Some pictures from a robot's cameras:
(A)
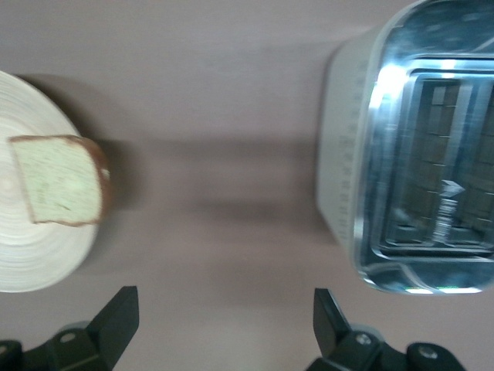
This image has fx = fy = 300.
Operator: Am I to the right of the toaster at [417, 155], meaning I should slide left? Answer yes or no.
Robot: No.
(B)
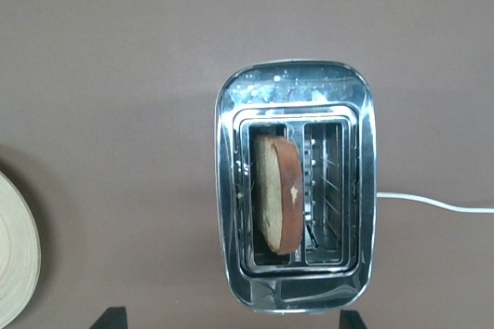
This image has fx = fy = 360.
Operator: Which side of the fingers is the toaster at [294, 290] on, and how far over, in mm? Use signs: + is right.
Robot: +46
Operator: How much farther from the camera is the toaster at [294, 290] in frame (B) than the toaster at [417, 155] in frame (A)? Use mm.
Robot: 114
